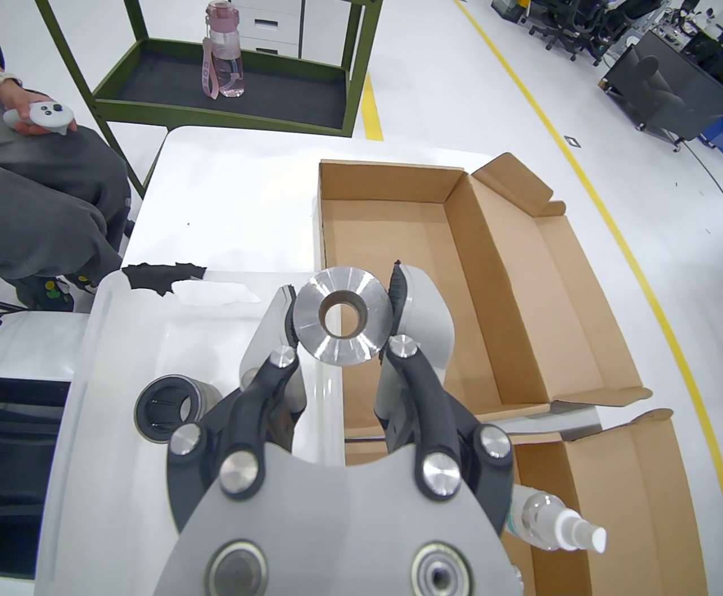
What's the length of the vector from the bored bushing at (x=321, y=341) to the green shelf at (x=226, y=118), in mm? Roughly is fine. Reply in plain English.
approx 768 millimetres

I'd like the distance from the camera to the green shelf at (x=226, y=118). (in mm) Roughly is fine. Reply in plain English.
660 millimetres, roughly.

Between the bored bushing at (x=321, y=341) and the cardboard box at (x=396, y=241), which is nearer the lens? Reply in plain English.
The nearer one is the bored bushing.

How far away from the viewer does the pink bottle at (x=224, y=47) sit, in mm? Roughly is fine. Reply in plain English.
I'd say 649 millimetres.

Tell which is farther away: the point at (x=121, y=300) or the point at (x=203, y=319). Reply in plain English.
It's the point at (x=203, y=319).

Which sits further from the lens, the point at (x=449, y=169) or the point at (x=135, y=74)? Reply in plain English.
That's the point at (x=135, y=74).

farther from camera: the point at (x=119, y=178) or the point at (x=351, y=229)? Reply in plain English.
The more distant is the point at (x=119, y=178).

What's the depth to the point at (x=440, y=261), in mm? Roughly is fine. Reply in plain English.
About 386 millimetres.

